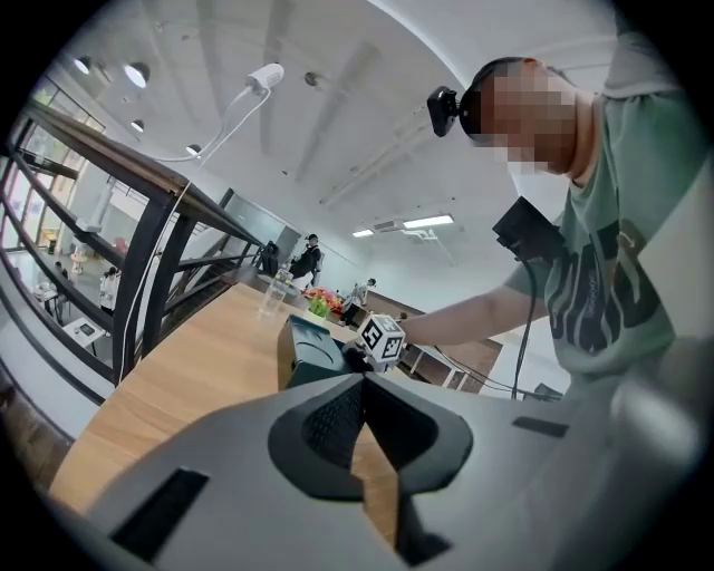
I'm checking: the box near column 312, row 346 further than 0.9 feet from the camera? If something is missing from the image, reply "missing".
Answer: yes
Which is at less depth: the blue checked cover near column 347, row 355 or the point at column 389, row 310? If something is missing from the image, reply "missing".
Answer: missing
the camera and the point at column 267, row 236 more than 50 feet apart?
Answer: no
